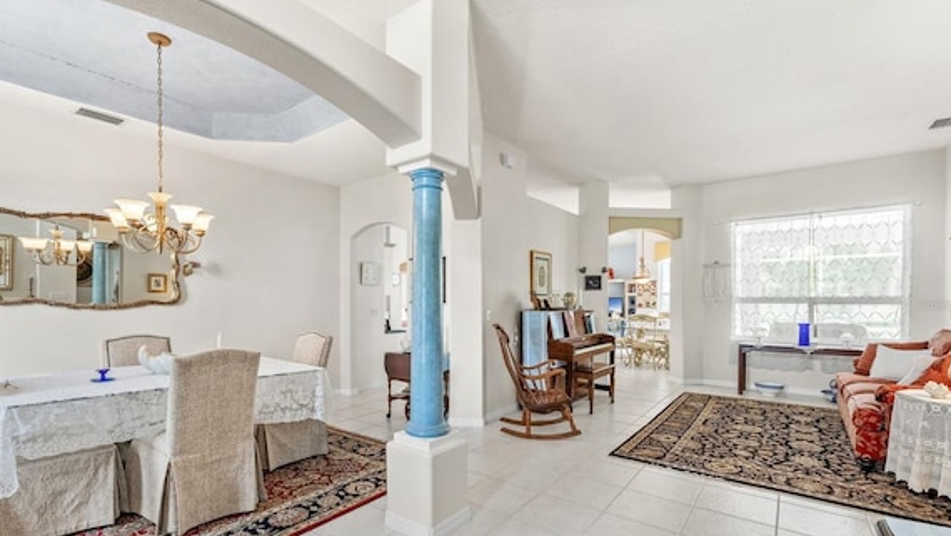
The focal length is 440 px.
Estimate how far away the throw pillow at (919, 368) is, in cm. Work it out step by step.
Edges: (931, 354), (903, 385)
True size ≈ 37.0 cm
Size in the image = √((931 - 903)² + (385 - 354)²) = 42 px
Distance = focal length × true size / size in the image = 440 × 37.0 / 42 = 387.6 cm
